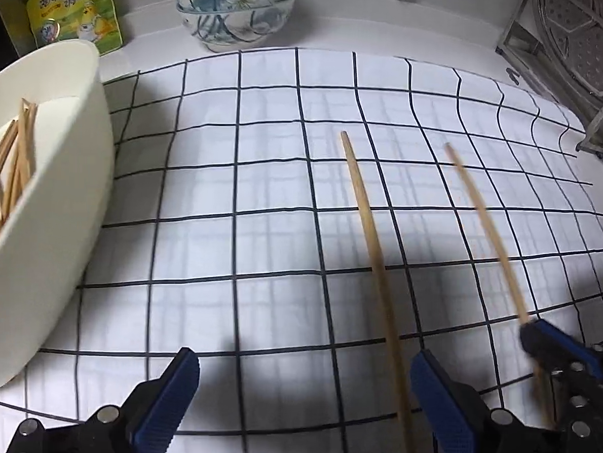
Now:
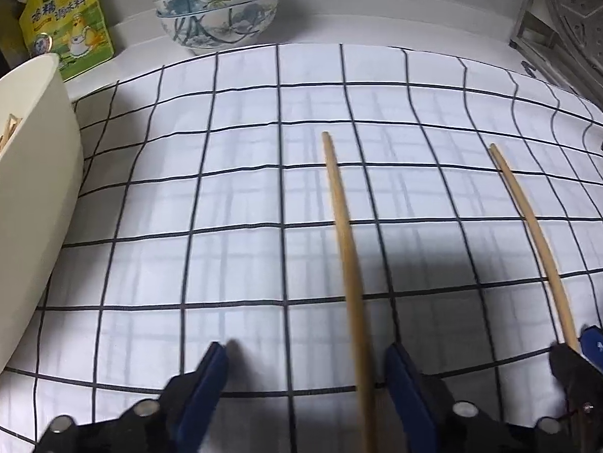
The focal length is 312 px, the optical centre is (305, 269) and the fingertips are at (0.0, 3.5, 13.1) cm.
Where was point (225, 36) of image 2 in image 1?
[244, 35]
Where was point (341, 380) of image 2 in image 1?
[373, 334]
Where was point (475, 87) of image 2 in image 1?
[467, 95]
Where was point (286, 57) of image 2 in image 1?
[304, 60]
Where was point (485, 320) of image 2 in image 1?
[478, 288]
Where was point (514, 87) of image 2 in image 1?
[500, 96]
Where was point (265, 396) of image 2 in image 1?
[312, 350]
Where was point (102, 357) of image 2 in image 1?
[155, 327]
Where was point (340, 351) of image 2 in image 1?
[370, 311]
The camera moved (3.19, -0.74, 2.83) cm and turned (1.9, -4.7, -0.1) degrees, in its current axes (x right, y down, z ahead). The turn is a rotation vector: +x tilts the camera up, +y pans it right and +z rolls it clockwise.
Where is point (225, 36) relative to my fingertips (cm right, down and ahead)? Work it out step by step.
In image 1: (244, 35)
Lens distortion: too large to triangulate
Estimated depth ≈ 20.3 cm
Right of the camera ≈ -6.9 cm
Down from the camera ≈ -19.8 cm
From the fingertips = (right, down, depth) − fingertips = (-6.9, -19.8, 20.3) − (0.0, 3.5, 13.1) = (-6.9, -23.3, 7.2) cm
Would the fingertips close on that exact spot? no
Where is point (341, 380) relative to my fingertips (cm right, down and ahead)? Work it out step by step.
In image 1: (373, 334)
Lens distortion: small
Without the rotation = (373, 334) rotated by (-1.9, 4.7, 0.1) degrees = (401, 347)
Shift in x = 401 − 341 = 60 px
Pixels from centre = 401 − 305 = 96 px
Depth = (focal length × move right − pixels from centre × move ahead) / shift = (312 × 3.19 − 96 × 2.83) / 60 = (995.28 − 271.68) / 60 = 723.6 / 60 = 12.1 cm
Right of the camera ≈ 1.4 cm
Down from the camera ≈ 4.5 cm
From the fingertips = (right, down, depth) − fingertips = (1.4, 4.5, 12.1) − (0.0, 3.5, 13.1) = (1.4, 1.0, -1.0) cm
Would the fingertips close on that exact spot? yes
